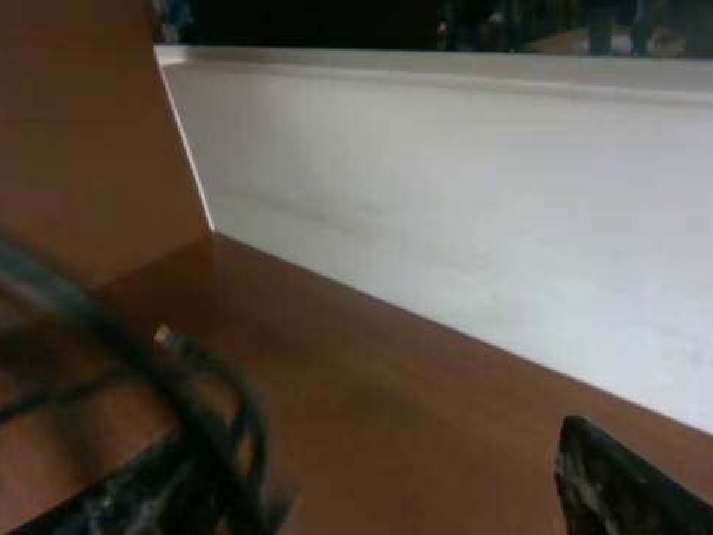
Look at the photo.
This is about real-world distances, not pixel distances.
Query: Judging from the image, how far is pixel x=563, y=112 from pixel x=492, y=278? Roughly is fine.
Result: 242 mm
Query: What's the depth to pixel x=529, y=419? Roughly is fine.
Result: 580 mm
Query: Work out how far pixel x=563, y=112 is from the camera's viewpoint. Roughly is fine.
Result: 475 mm
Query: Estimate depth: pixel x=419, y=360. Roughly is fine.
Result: 694 mm
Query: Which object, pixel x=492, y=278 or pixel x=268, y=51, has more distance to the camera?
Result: pixel x=268, y=51
